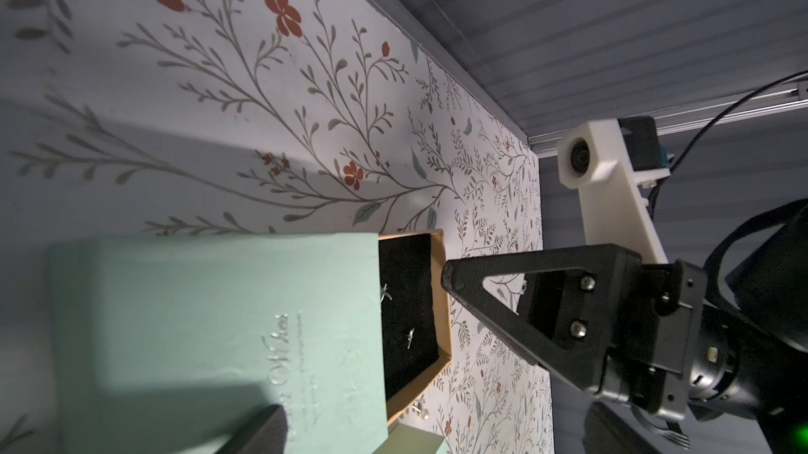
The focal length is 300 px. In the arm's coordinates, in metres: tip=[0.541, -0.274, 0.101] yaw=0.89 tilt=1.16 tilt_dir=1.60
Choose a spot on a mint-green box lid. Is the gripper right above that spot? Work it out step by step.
Mint-green box lid: at (203, 329)
Going straight down, the gripper lands at: (333, 398)
Gap right in the picture ≈ -0.048 m
Gap up in the picture ≈ 0.028 m
Picture right, in the arm's axes = (cos(yaw), sin(yaw)) = (cos(0.89), sin(0.89)) = (0.629, 0.777)
Picture up, in the arm's axes = (-sin(yaw), cos(yaw)) = (-0.777, 0.629)
Move = gap right × picture right + gap up × picture up = -0.048 × (0.629, 0.777) + 0.028 × (-0.777, 0.629) = (-0.052, -0.020) m
Goal = tip + move = (0.541, -0.274) + (-0.052, -0.020) = (0.489, -0.294) m
Distance to move = √((-0.052)² + (-0.020)²) = 0.056 m
Lined up (within 0.02 m)? 0.056 ≥ 0.02, so no
